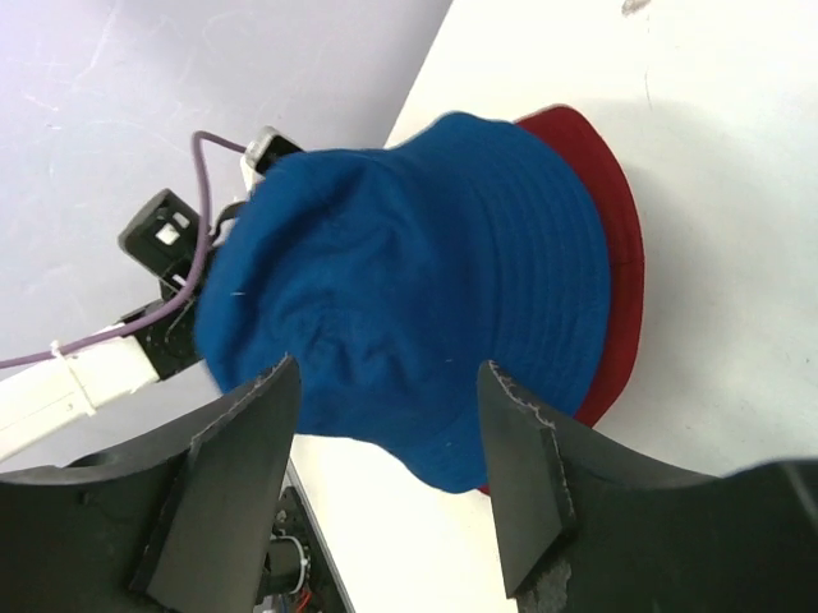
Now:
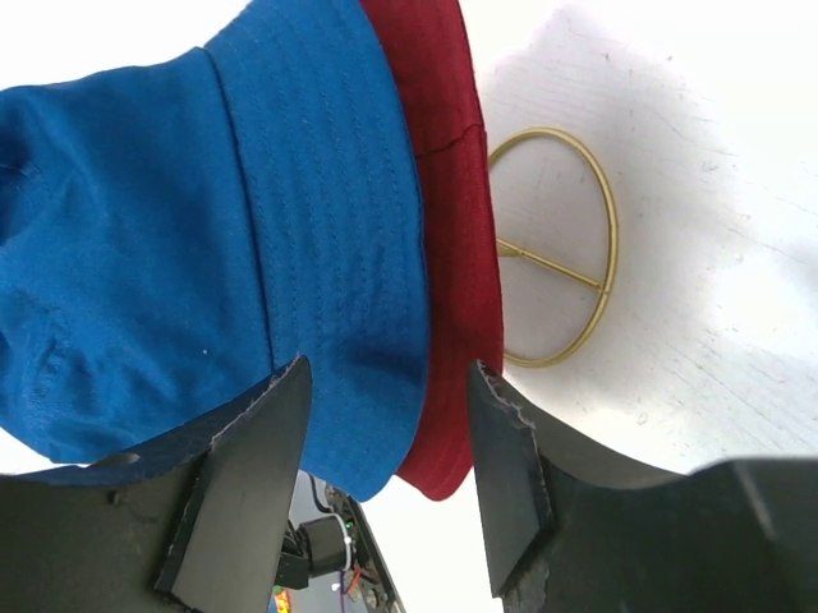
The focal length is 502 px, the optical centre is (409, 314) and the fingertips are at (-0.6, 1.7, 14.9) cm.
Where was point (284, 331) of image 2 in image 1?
[504, 357]
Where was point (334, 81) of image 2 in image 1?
[560, 211]
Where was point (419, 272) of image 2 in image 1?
[601, 333]
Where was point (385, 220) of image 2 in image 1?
[584, 299]
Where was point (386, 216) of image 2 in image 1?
[589, 299]
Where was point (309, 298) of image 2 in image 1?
[527, 339]
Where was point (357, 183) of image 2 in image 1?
[569, 274]
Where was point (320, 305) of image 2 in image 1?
[532, 345]
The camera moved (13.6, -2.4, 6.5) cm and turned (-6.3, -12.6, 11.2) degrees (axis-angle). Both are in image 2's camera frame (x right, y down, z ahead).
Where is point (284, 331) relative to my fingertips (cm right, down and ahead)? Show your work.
In image 1: (504, 357)
Lens distortion: small
Without the rotation = (504, 357) rotated by (6.3, 12.6, -11.2) degrees = (626, 271)
Parallax in x = 626 - 284 = 342 px
Pixels from centre = 626 - 409 = 217 px
Depth = (focal length * move right - pixels from centre * move ahead) / parallax = (502 * 13.6 - 217 * 6.5) / 342 = (6827.2 - 1410.5) / 342 = 5416.7 / 342 = 15.8 cm
Right of the camera = (x - centre x) * depth / focal length = (284 - 409) * 15.8 / 502 = -3.9 cm
Down from the camera = (y - centre y) * depth / focal length = (331 - 314) * 15.8 / 502 = 0.5 cm
Offset = (right, down, depth) - fingertips = (-3.9, 0.5, 15.8) - (-0.6, 1.7, 14.9) = (-3.3, -1.2, 0.9) cm
Between the fingers? maybe
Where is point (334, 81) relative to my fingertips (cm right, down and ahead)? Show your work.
In image 1: (560, 211)
Lens distortion: small
Without the rotation = (560, 211) rotated by (6.3, 12.6, -11.2) degrees = (665, 96)
Parallax in x = 665 - 334 = 331 px
Pixels from centre = 665 - 409 = 256 px
Depth = (focal length * move right - pixels from centre * move ahead) / parallax = (502 * 13.6 - 256 * 6.5) / 331 = (6827.2 - 1664) / 331 = 5163.2 / 331 = 15.6 cm
Right of the camera = (x - centre x) * depth / focal length = (334 - 409) * 15.6 / 502 = -2.3 cm
Down from the camera = (y - centre y) * depth / focal length = (81 - 314) * 15.6 / 502 = -7.2 cm
Offset = (right, down, depth) - fingertips = (-2.3, -7.2, 15.6) - (-0.6, 1.7, 14.9) = (-1.7, -8.9, 0.7) cm
Between the fingers? no
